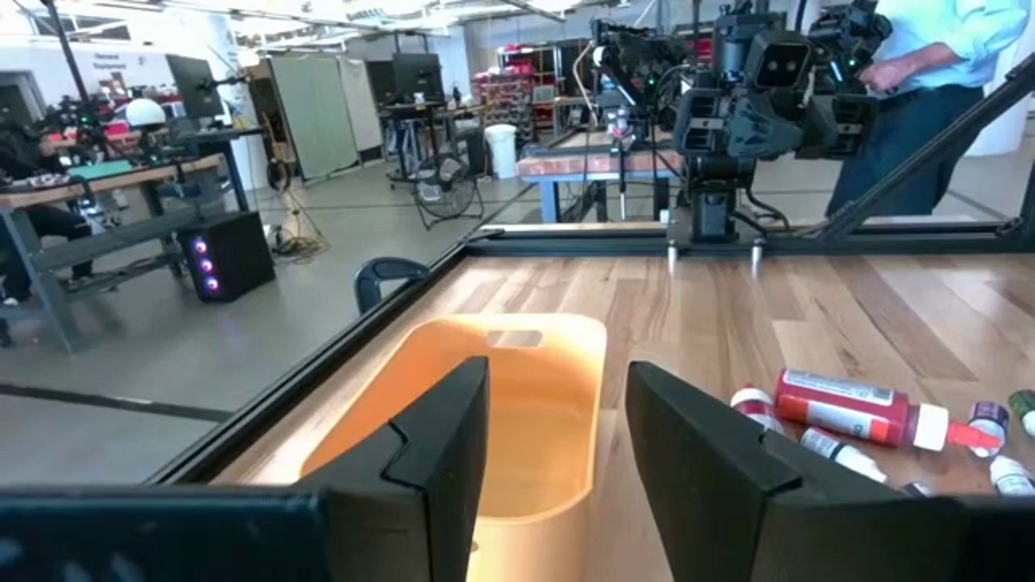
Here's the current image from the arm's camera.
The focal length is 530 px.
the red-capped bottle at column 857, row 409 width estimate (mm)	35
camera range to the red-capped bottle at column 857, row 409 (mm)	340
